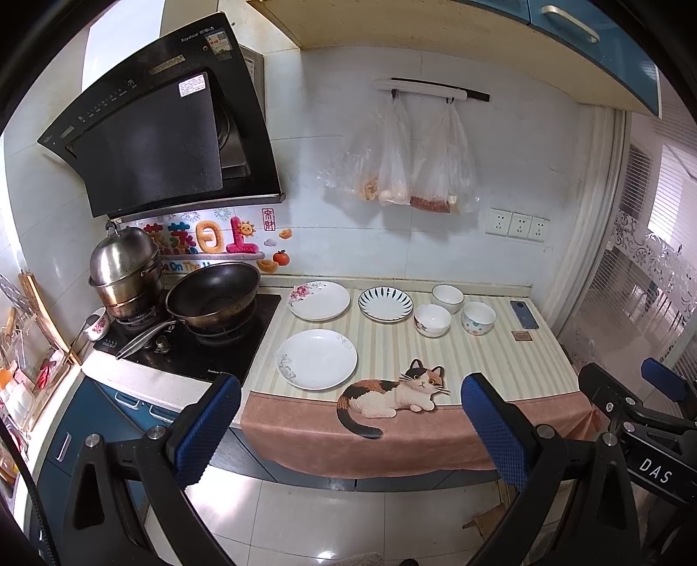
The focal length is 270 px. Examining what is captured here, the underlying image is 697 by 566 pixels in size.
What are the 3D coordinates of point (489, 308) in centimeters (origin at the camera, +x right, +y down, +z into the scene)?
(44.5, 4.4, 77.8)

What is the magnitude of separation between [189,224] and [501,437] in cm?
106.2

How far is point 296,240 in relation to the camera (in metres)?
0.880

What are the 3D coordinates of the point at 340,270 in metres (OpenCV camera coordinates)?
(-0.039, -0.088, 0.944)

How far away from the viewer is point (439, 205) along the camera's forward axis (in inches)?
26.60

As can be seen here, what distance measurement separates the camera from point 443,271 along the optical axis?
0.914 metres

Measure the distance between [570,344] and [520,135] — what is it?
2.535 feet

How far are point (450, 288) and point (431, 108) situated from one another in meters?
0.590

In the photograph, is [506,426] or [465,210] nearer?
[506,426]

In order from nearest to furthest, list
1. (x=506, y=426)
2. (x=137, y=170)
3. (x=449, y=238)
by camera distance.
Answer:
(x=506, y=426), (x=137, y=170), (x=449, y=238)

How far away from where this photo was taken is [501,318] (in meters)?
0.828

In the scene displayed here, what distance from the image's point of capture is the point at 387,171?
25.38 inches

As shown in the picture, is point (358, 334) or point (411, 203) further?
point (358, 334)

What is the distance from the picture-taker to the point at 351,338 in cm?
76.3

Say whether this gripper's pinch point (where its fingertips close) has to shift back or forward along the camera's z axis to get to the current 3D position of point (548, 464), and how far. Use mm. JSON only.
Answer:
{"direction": "back", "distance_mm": 77}

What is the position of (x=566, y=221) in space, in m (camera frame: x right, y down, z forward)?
(0.787, -0.268, 0.710)

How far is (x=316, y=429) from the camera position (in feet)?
1.740

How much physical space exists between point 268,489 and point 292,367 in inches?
31.53

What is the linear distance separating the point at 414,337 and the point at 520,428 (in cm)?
71.2

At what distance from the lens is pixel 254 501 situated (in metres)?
0.894

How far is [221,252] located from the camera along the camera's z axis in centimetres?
91.5

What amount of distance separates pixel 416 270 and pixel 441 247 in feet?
0.405

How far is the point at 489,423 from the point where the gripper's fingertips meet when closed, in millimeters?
72

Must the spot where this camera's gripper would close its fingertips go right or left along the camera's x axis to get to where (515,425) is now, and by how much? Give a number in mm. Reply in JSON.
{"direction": "right", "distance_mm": 60}

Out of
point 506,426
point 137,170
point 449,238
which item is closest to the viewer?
point 506,426

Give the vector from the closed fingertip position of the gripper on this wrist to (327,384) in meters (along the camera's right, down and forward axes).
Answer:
(-0.057, 0.184, 0.497)
